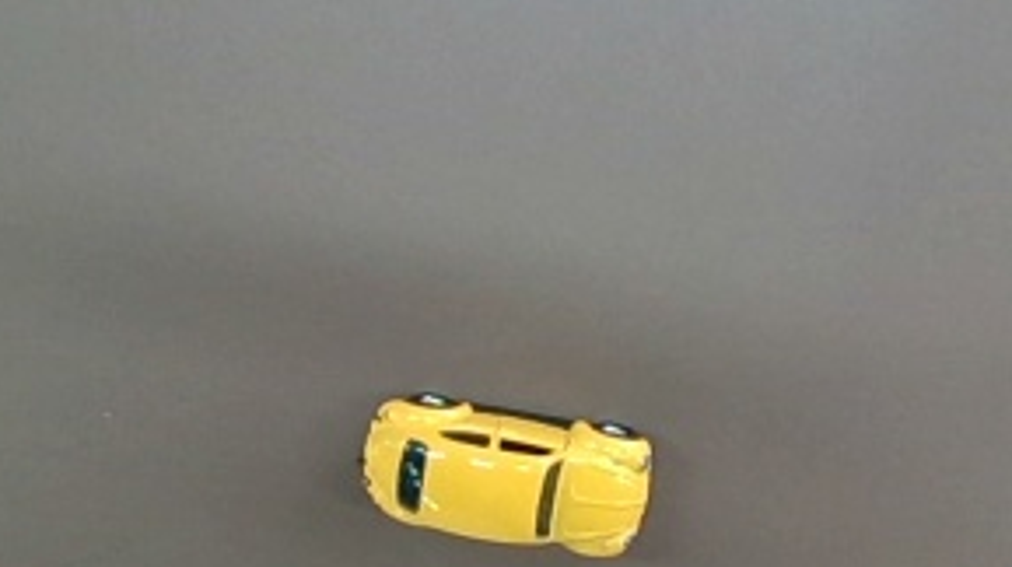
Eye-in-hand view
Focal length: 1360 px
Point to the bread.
Bread not found
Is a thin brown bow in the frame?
No
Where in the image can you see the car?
(509, 474)
